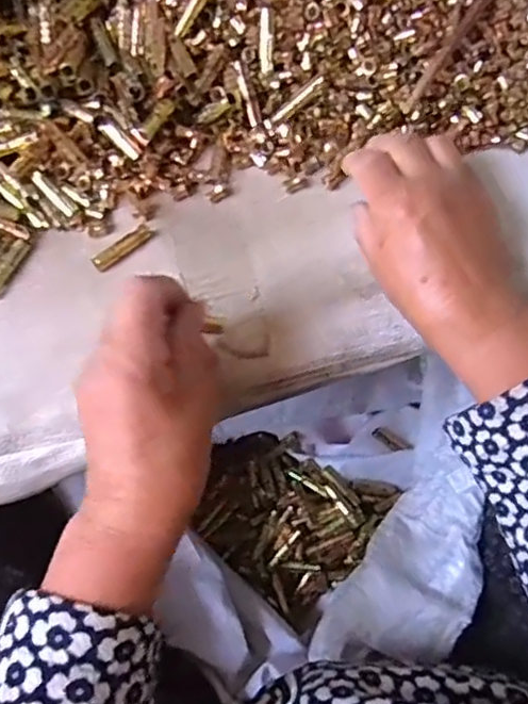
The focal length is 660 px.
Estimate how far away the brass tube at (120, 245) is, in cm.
40.0
